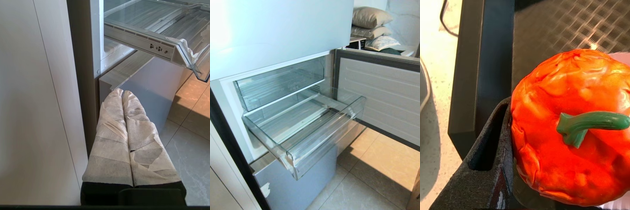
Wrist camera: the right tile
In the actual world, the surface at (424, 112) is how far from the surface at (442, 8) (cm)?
About 14.1 cm
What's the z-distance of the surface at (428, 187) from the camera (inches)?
About 9.1 in
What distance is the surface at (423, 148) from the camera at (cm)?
About 24.8 cm
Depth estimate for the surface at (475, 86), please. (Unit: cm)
About 19.7 cm
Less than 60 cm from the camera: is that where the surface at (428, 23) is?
Yep
